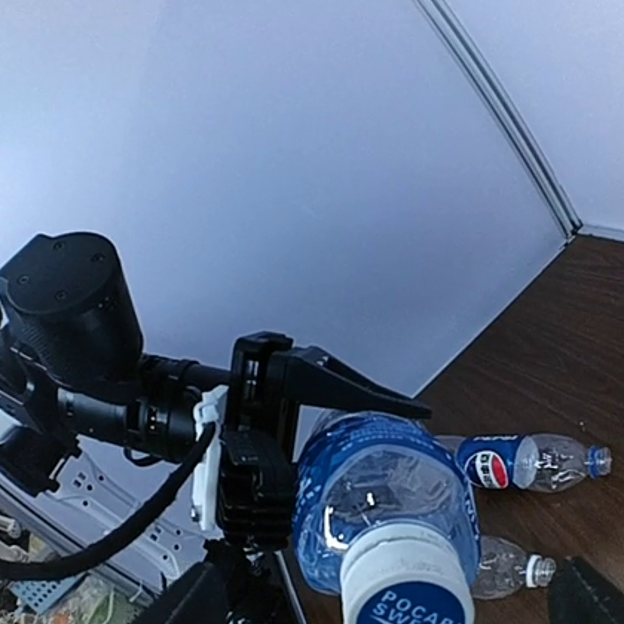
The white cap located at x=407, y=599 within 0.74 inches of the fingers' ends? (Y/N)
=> Y.
